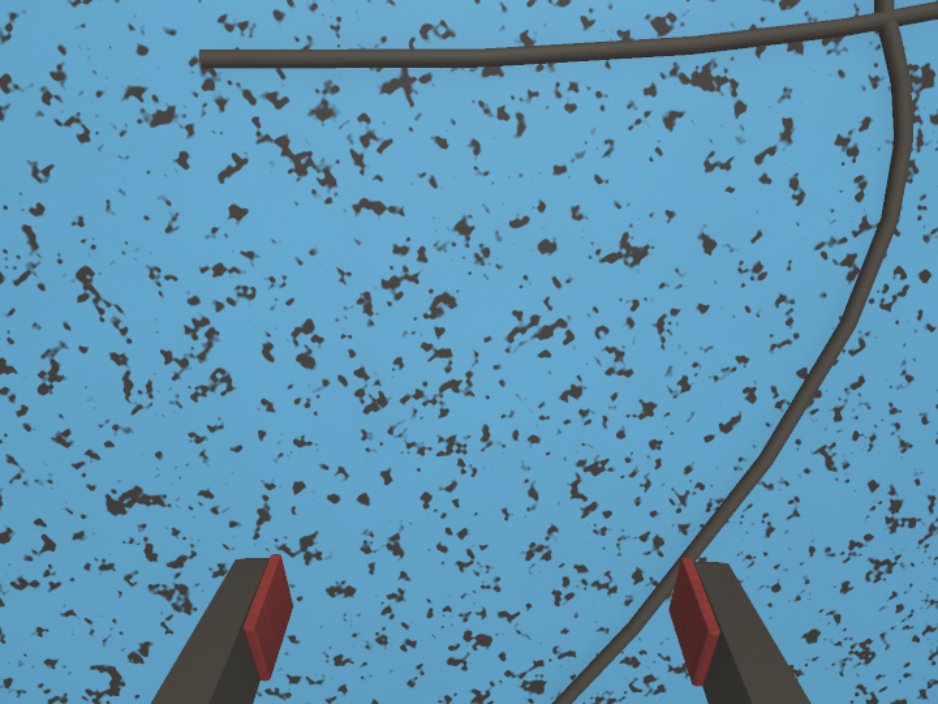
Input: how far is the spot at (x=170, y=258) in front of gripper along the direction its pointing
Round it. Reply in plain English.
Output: Approx. 6 cm.
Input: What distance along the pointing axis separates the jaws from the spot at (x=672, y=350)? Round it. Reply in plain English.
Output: I'd say 6 cm.
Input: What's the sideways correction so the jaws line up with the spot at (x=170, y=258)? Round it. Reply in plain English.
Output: 7 cm to the left, roughly.
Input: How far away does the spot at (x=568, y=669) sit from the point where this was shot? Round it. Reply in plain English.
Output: Maybe 17 cm.
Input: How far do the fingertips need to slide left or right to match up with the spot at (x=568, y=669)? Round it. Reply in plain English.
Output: 3 cm to the right, more or less.
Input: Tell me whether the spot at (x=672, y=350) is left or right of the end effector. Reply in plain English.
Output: I'm going with right.
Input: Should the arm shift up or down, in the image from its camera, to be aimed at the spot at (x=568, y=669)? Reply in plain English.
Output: Shift down.
